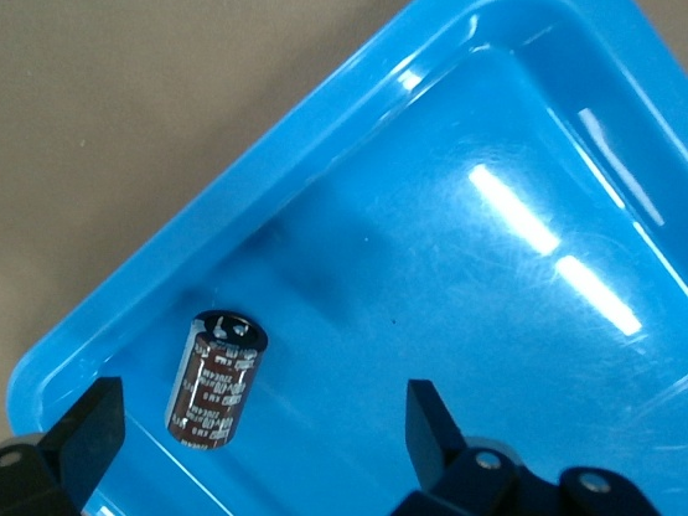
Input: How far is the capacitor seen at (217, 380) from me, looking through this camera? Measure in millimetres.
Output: 174 millimetres
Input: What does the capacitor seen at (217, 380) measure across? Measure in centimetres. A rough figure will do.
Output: 3 centimetres
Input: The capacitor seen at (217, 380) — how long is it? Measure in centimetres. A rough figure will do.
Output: 5 centimetres
